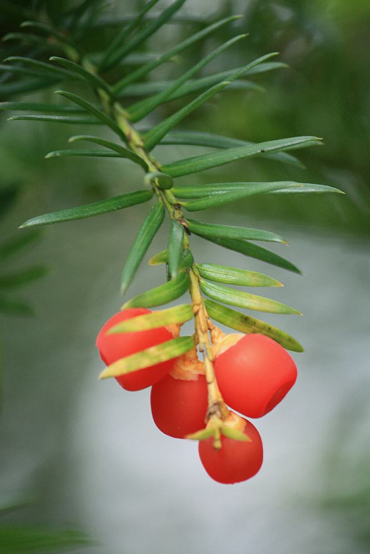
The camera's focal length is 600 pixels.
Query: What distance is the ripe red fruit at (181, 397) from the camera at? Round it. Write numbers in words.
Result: eight centimetres
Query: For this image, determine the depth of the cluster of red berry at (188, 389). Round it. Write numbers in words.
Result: eight centimetres
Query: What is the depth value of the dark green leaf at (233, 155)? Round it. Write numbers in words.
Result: nine centimetres
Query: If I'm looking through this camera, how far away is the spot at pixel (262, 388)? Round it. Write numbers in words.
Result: seven centimetres
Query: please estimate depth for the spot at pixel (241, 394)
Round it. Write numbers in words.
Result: seven centimetres
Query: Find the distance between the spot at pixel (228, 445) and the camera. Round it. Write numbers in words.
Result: seven centimetres
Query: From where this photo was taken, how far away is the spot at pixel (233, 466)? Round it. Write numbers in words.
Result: seven centimetres
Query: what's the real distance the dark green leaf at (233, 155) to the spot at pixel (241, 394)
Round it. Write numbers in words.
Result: four centimetres
